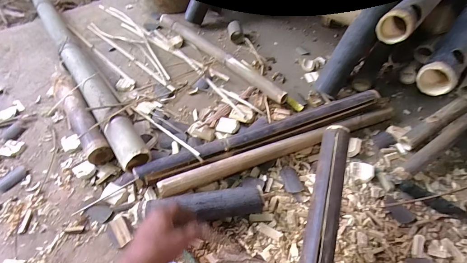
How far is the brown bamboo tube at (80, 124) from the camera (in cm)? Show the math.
Opposite edges: (55, 71), (104, 164)
Real size: about 29.4 cm
Apparent size = sqrt((104 - 55)^2 + (164 - 71)^2) = 105 px
Focal length: about 270 px
Distance = focal length * real size / apparent size = 270 * 29.4 / 105 = 75.6 cm
